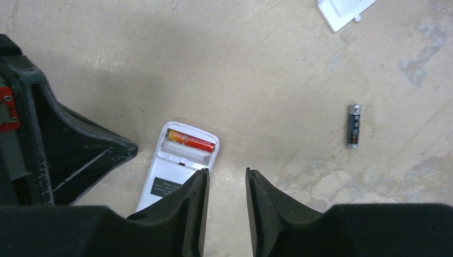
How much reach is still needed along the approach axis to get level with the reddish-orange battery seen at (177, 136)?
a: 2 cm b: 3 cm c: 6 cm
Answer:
c
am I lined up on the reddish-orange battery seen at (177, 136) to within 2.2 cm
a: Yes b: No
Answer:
b
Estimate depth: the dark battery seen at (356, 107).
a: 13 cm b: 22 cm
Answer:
b
